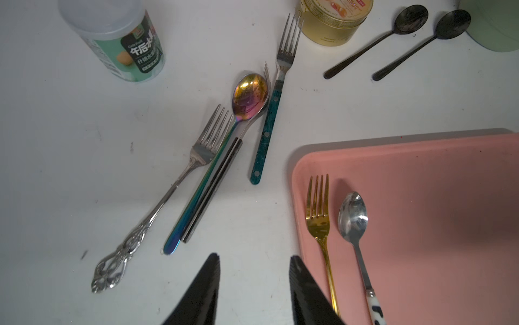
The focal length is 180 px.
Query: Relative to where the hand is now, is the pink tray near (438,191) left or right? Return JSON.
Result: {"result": "right"}
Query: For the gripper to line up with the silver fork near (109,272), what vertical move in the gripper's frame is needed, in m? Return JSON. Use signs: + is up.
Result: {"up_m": -0.080}
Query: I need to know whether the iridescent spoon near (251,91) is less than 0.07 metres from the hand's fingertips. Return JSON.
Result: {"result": false}
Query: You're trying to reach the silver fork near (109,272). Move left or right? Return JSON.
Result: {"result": "left"}
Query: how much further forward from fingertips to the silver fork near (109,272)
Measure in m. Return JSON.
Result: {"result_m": 0.046}
